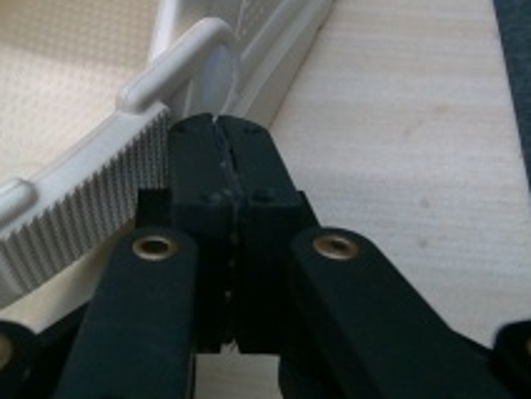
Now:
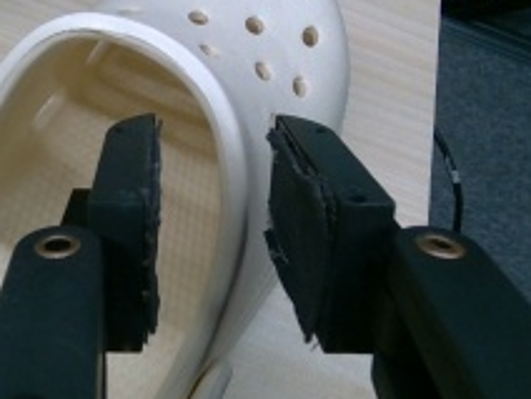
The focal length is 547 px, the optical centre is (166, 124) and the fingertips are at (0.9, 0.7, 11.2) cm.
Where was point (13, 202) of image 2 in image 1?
[21, 16]
